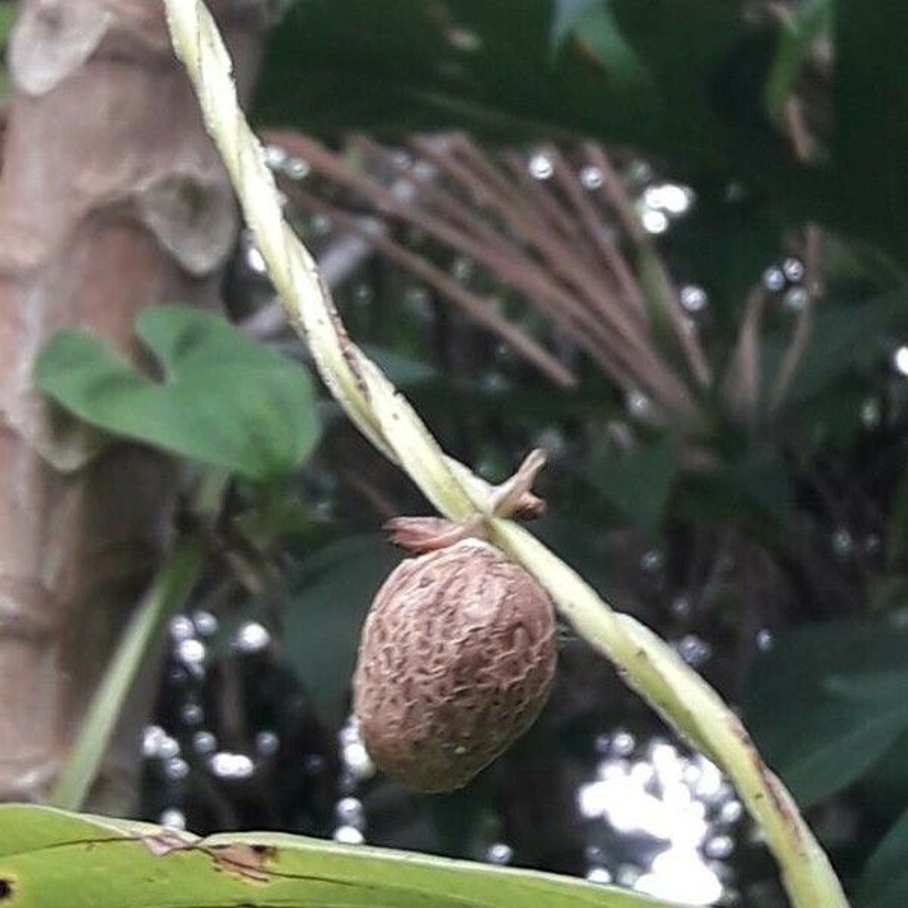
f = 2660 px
**Question:** What's the z-distance of the wrinkled seed pod from the camera? Report lengths in cm. Tell me briefly.
**Answer:** The depth of the wrinkled seed pod is 33.2 centimetres.

**Question:** What's the z-distance of the green leaf at pixel [189, 394] from the camera? Report lengths in cm. Tell me briefly.
**Answer:** The depth of the green leaf at pixel [189, 394] is 50.5 centimetres.

**Question:** What's the z-distance of the spot at pixel [627, 654] from the camera? Report lengths in cm. Tell me briefly.
**Answer:** The depth of the spot at pixel [627, 654] is 30.4 centimetres.

**Question:** What's the z-distance of the spot at pixel [404, 722] from the camera? Report lengths in cm. Tell me briefly.
**Answer:** The depth of the spot at pixel [404, 722] is 32.8 centimetres.

**Question:** What's the z-distance of the spot at pixel [450, 634] from the camera? Report lengths in cm. Tell me briefly.
**Answer:** The depth of the spot at pixel [450, 634] is 33.5 centimetres.

**Question:** What's the z-distance of the spot at pixel [481, 507] from the camera? Report lengths in cm. Tell me briefly.
**Answer:** The depth of the spot at pixel [481, 507] is 32.0 centimetres.

